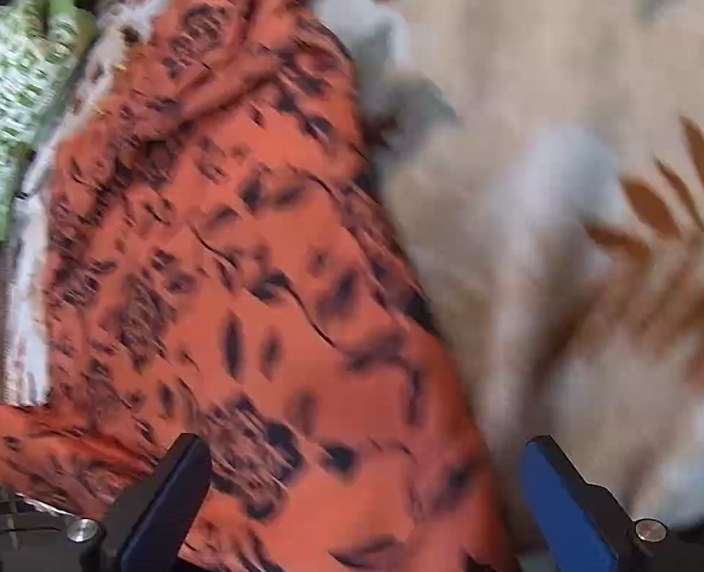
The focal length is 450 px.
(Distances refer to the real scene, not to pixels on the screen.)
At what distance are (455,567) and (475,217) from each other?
0.485 ft

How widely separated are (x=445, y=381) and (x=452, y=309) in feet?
0.10

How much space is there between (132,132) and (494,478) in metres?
0.39

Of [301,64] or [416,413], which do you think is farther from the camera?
[301,64]

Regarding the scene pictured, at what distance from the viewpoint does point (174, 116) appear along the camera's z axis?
1.065 feet

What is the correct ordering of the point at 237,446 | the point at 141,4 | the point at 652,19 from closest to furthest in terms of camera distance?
1. the point at 652,19
2. the point at 237,446
3. the point at 141,4

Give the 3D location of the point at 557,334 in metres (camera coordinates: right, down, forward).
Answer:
(0.078, 0.018, 0.156)

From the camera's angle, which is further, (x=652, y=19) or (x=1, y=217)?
(x=1, y=217)

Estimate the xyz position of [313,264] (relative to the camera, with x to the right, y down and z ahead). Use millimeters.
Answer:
(-19, -11, 226)

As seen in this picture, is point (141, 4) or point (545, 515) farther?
point (141, 4)

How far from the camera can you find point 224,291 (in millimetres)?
264

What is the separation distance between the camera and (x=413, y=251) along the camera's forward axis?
20.0 centimetres

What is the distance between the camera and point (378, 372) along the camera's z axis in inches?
7.60

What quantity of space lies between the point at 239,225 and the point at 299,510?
0.17m

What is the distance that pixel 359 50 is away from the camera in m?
0.24

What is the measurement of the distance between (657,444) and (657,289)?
60 millimetres

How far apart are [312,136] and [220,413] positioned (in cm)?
17.3

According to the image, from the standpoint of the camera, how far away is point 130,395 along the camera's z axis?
330 mm

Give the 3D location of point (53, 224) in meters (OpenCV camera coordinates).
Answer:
(-0.384, -0.085, 0.476)

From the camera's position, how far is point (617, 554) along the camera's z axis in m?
0.06

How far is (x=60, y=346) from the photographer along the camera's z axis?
0.44 meters

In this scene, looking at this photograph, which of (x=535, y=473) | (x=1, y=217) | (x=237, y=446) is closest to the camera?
(x=535, y=473)

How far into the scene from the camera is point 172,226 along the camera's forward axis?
12.37 inches
